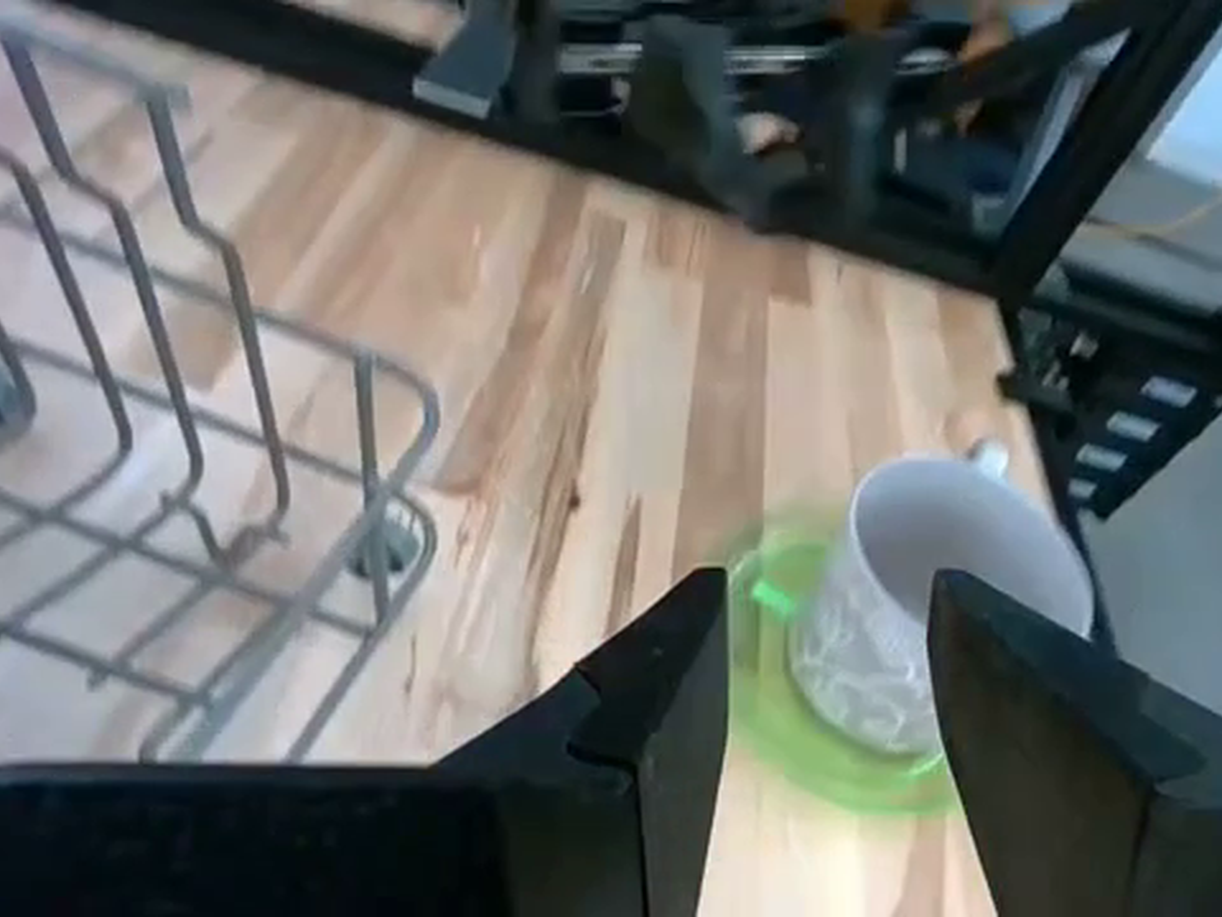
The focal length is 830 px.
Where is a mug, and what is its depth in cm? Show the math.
Pixel: (940, 518)
Opposite edges: (802, 690), (1037, 506)
Span in the image = √((1037 − 802)² + (690 − 506)²) = 298 px
True span ≈ 12.7 cm
Depth = focal length × true span / span in the image = 830 × 12.7 / 298 = 35.4 cm
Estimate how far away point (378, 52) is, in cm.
57.3
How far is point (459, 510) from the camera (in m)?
0.375
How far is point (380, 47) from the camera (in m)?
0.579
